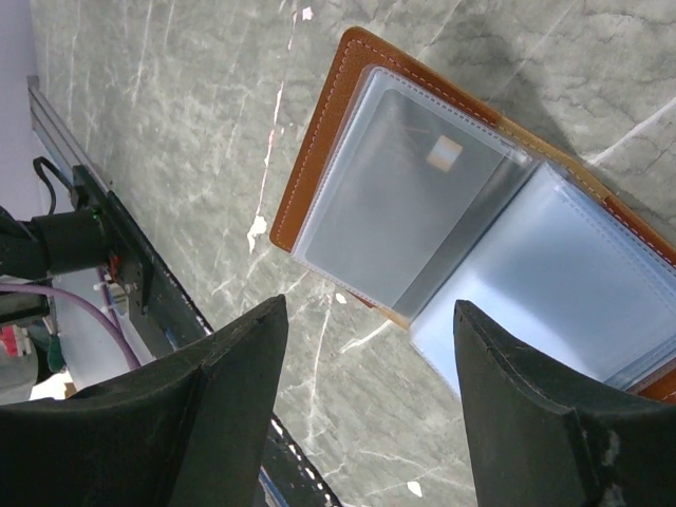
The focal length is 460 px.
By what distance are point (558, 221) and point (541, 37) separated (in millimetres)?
60

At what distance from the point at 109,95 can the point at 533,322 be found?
17.51 inches

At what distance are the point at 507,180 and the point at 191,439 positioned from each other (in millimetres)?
118

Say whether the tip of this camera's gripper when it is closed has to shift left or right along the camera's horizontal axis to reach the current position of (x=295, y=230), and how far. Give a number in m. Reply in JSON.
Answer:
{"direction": "left", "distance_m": 0.028}

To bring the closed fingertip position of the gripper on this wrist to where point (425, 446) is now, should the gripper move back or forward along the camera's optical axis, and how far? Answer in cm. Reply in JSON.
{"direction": "forward", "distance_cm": 7.5}

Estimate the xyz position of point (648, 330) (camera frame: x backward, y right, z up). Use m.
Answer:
(-0.121, 0.088, -0.022)

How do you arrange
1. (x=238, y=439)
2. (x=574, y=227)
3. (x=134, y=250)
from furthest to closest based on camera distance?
1. (x=134, y=250)
2. (x=574, y=227)
3. (x=238, y=439)

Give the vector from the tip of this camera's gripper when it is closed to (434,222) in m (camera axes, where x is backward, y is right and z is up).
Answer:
(-0.016, 0.025, 0.029)

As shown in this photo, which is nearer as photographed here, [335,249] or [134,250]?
[335,249]

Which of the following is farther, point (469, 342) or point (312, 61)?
point (312, 61)

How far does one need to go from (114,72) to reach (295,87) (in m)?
0.27

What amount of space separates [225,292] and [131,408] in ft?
0.97

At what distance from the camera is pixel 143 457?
6.5 centimetres

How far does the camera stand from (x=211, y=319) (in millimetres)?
386

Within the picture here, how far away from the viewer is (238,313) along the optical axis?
347 millimetres

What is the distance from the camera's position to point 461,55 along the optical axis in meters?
0.16

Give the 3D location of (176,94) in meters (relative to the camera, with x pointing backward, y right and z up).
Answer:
(-0.343, -0.115, 0.115)

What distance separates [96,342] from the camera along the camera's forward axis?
28.43 inches

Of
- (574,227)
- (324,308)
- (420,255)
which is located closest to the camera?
(574,227)

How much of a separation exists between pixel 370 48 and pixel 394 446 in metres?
0.20

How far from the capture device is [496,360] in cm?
8.9

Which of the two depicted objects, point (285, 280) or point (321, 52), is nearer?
point (321, 52)

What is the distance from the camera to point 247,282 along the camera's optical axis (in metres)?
0.33

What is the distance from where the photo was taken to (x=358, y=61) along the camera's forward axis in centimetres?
15.1

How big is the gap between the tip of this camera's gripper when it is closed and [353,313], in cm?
9.6

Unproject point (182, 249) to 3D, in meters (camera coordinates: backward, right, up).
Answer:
(-0.399, -0.129, 0.003)

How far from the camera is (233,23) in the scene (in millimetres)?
268
